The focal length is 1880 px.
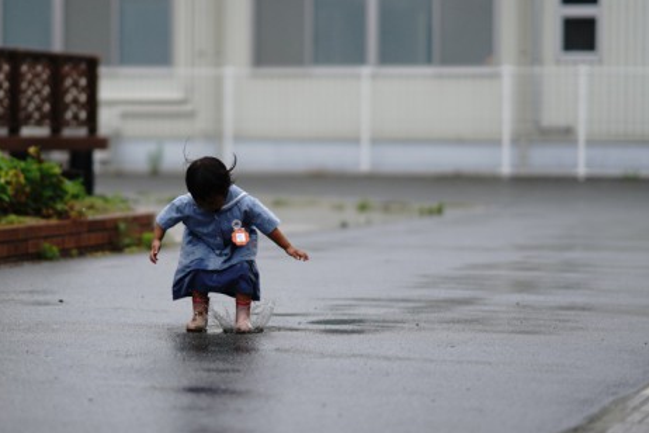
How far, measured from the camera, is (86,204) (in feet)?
54.9

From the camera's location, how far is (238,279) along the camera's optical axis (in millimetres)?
9876

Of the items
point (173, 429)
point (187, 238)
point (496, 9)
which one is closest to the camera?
point (173, 429)

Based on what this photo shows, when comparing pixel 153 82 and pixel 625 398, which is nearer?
pixel 625 398

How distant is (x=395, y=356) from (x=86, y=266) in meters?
5.53

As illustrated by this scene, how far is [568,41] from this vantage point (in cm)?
2898

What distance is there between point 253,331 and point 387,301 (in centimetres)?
193

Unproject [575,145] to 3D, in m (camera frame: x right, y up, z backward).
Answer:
(3.77, 1.07, -28.41)

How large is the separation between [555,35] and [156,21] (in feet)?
21.1

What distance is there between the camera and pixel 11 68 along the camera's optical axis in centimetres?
1910

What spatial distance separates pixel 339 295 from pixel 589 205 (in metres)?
10.9

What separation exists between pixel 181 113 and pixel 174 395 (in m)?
22.4

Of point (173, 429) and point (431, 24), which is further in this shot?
point (431, 24)

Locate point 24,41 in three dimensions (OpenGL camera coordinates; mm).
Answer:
(-4866, 2838, -30453)

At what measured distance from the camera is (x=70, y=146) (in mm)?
20284

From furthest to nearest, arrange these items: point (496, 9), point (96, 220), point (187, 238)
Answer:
point (496, 9) → point (96, 220) → point (187, 238)

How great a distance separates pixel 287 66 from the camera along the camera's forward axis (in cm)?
2976

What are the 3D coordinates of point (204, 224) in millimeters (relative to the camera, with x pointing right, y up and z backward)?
(-633, -41, -9910)

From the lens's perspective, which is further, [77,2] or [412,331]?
[77,2]

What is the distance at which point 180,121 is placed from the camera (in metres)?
30.0

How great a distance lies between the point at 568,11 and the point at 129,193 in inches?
327

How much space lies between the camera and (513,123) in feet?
93.5

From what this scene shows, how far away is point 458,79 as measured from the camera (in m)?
29.0
